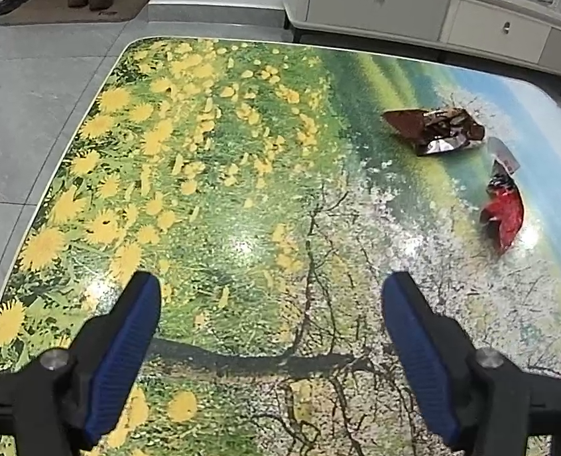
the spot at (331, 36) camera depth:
1541 mm
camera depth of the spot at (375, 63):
458 mm
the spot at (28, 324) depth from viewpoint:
190 mm
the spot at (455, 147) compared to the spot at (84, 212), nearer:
the spot at (84, 212)
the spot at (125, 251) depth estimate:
235 mm
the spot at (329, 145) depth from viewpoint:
332 mm
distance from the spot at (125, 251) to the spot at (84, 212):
46 mm
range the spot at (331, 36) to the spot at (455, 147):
1403 mm
